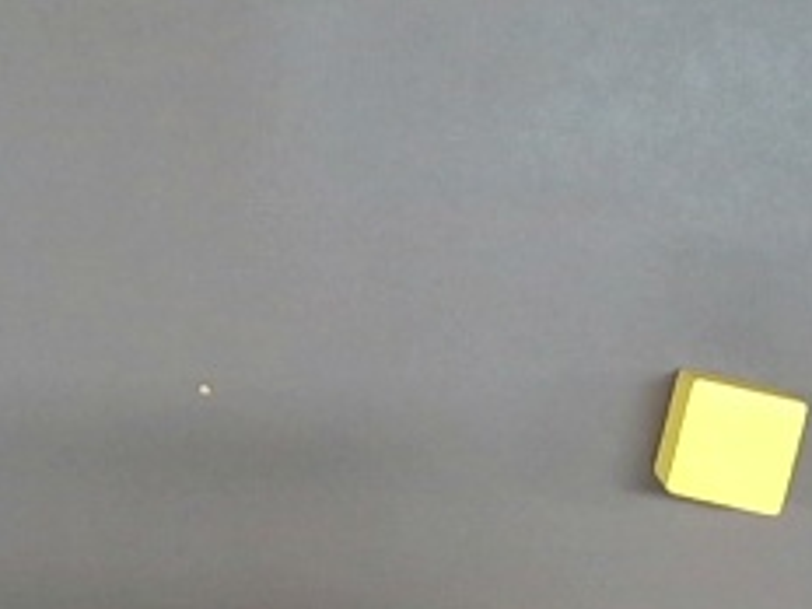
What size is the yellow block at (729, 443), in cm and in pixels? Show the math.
Physical size ~ 5.3 cm
Endpoints: (667, 428), (793, 459)
Size in pixels = sqrt((793 - 667)**2 + (459 - 428)**2) = 130 px
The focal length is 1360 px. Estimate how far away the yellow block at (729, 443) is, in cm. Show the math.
Distance from the camera = focal length * physical size / size in pixels = 1360 * 5.3 / 130 = 55.4 cm
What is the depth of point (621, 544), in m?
0.621
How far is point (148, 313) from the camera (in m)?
0.610
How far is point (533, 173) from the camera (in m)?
0.594
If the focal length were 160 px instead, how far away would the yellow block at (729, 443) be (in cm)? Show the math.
Distance from the camera = focal length * physical size / size in pixels = 160 * 5.3 / 130 = 6.5 cm
